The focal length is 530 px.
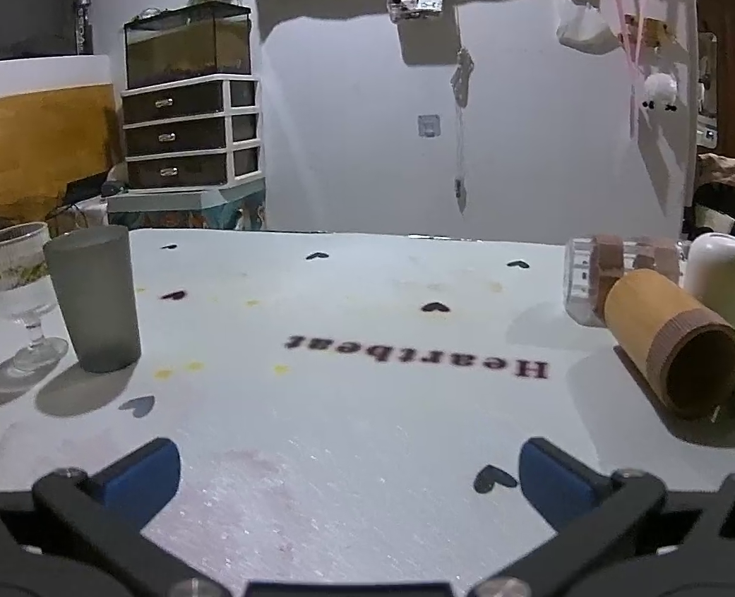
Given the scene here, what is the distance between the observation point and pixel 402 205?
1.356m

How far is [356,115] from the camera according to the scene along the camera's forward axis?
130.6 cm

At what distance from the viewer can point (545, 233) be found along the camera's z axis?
125.8 cm

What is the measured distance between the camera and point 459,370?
39.2 cm

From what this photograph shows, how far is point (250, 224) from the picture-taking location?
139.7 centimetres

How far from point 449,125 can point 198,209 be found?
0.644 metres

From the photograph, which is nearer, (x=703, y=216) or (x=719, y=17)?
(x=703, y=216)

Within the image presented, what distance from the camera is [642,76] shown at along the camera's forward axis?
3.367 feet

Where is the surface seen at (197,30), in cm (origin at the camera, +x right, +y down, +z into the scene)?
(-42.6, -68.2, 115.3)

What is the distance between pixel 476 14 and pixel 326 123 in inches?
19.18

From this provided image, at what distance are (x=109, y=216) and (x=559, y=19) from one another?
124.7 cm

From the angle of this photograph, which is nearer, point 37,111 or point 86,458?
point 86,458

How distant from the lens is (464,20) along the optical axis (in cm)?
112.8

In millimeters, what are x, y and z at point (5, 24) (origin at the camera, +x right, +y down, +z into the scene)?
(-1043, -809, 1094)

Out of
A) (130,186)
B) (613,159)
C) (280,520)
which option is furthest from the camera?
(130,186)

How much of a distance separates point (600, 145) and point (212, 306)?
1015mm

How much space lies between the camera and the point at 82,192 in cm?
135.6

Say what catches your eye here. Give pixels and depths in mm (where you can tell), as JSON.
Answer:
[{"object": "clear banded glass", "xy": [596, 274]}, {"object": "grey cup", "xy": [96, 299], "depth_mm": 379}, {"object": "brown cylindrical cup", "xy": [670, 344], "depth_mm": 293}, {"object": "white rounded cup", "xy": [720, 274], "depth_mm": 344}]
